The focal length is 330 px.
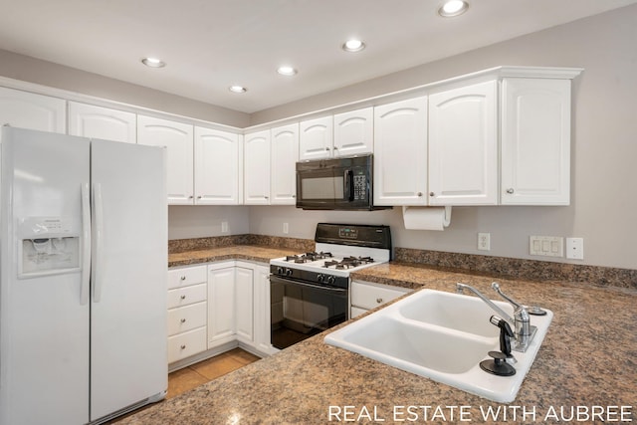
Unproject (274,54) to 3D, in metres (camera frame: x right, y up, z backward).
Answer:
(-0.32, 1.13, -2.36)

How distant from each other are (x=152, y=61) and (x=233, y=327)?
2289mm

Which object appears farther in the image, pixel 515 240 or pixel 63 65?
pixel 63 65

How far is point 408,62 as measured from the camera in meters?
2.50

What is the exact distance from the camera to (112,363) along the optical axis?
6.58ft

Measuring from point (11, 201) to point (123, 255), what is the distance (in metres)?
0.60

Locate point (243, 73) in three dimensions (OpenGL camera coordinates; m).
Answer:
(-0.61, 1.14, -2.70)

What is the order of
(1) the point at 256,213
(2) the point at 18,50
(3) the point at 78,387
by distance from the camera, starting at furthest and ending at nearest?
(1) the point at 256,213 → (2) the point at 18,50 → (3) the point at 78,387

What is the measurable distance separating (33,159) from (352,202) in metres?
1.93

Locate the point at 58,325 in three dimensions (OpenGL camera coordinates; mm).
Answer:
(-1418, -618, -1801)

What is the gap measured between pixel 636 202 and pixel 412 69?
1.66m

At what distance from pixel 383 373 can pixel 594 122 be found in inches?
77.0

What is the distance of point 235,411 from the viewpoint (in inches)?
27.6

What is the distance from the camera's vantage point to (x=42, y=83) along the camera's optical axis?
2.45 meters

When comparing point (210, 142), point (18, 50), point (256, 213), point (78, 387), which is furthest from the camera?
point (256, 213)

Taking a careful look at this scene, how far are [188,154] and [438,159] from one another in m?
2.15

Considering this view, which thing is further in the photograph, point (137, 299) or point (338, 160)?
point (338, 160)

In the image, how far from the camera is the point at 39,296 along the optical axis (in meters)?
1.75

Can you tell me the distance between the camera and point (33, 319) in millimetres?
1729

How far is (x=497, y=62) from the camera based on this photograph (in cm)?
220

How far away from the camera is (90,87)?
2.67 meters

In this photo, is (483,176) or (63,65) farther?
(63,65)

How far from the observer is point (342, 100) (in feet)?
9.96
